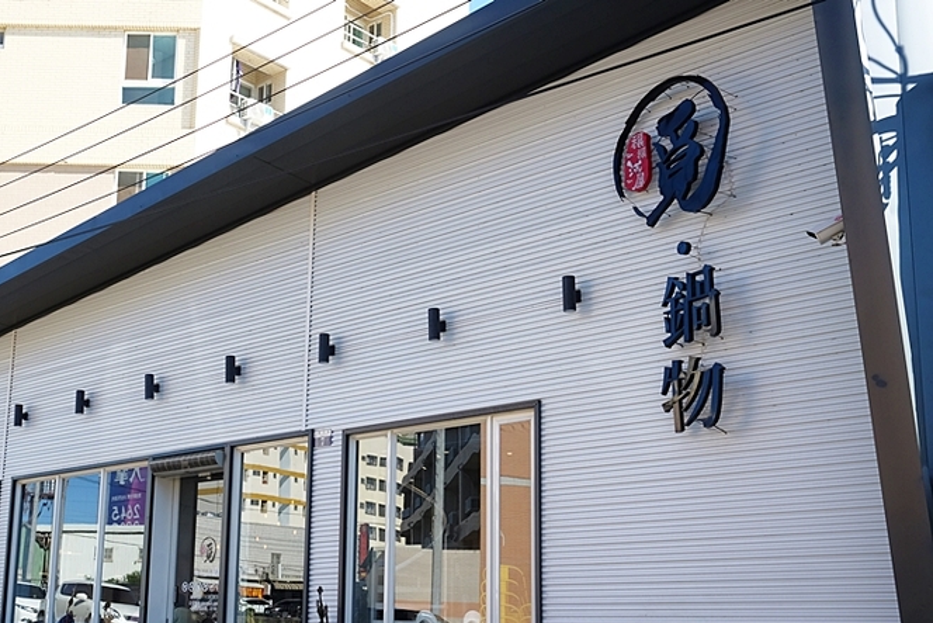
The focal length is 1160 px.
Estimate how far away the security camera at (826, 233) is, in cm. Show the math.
Edge pixels: (806, 231), (845, 231)
Actual size ≈ 25.9 cm
Apparent size = 845 − 806 = 39 px
Distance = focal length × actual size / apparent size = 1160 × 25.9 / 39 = 770.4 cm
